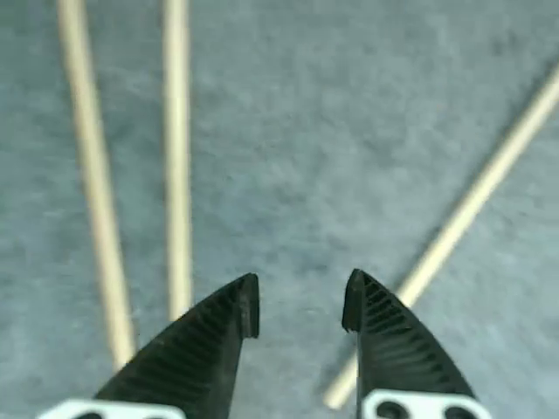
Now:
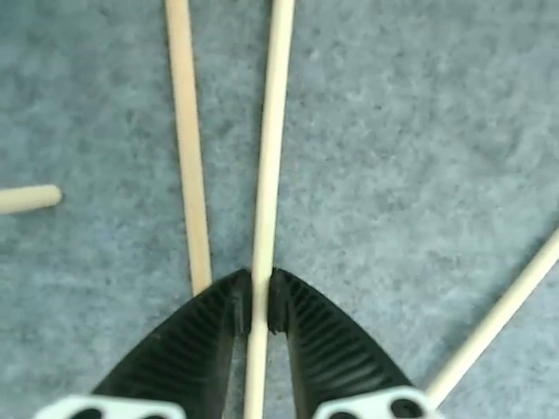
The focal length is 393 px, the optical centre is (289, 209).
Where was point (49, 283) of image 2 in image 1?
out of view
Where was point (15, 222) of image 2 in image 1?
out of view
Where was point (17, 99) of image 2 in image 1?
out of view
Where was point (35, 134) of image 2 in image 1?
out of view
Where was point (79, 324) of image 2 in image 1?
out of view
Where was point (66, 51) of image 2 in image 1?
out of view
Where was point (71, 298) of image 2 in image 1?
out of view
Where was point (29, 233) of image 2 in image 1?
out of view
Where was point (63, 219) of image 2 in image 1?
out of view
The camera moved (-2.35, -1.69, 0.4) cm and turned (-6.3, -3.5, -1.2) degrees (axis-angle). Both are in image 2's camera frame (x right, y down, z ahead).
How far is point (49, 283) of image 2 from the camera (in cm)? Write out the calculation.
Same point in image 1: out of view, so can't triangulate
Depth ≈ 11.9 cm
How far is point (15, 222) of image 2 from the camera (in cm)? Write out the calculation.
Same point in image 1: out of view, so can't triangulate
Depth ≈ 11.6 cm
